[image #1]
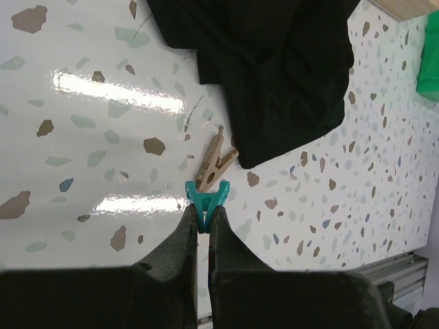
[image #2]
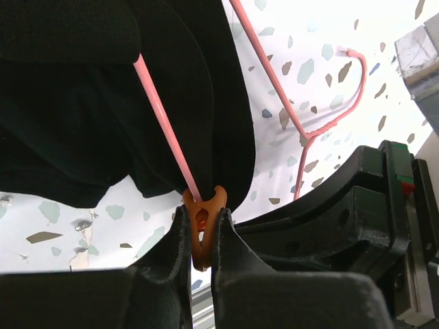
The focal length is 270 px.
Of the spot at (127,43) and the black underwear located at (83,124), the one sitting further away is the black underwear located at (83,124).
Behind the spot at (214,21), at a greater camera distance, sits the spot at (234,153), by 3 centimetres.
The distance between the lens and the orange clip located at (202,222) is 15 centimetres.
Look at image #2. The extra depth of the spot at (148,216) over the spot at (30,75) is 9 centimetres.
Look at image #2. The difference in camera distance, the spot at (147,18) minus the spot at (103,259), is -8 centimetres.
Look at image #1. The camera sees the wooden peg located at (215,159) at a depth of 25 centimetres.
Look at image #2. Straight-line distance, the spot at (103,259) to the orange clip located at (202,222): 10 centimetres.
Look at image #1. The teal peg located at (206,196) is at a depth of 16 centimetres.
